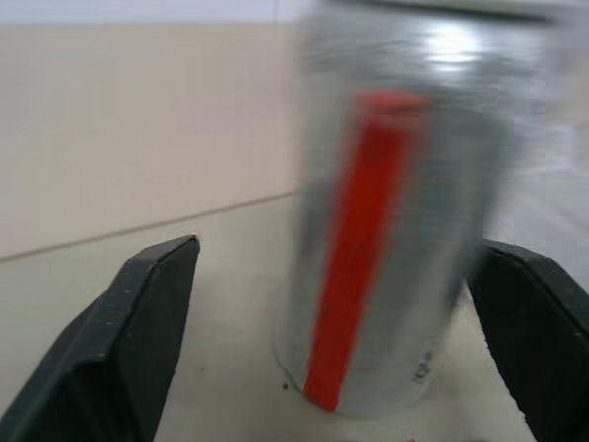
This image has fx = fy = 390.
| more remote of the point at column 457, row 230 and the point at column 105, row 255 | The point at column 105, row 255 |
| Distance (the point at column 481, row 319, the point at column 571, row 423) | 2.7 centimetres |
| estimated 3D distance, the point at column 416, row 254 to the point at column 246, row 312 | 6.8 centimetres |
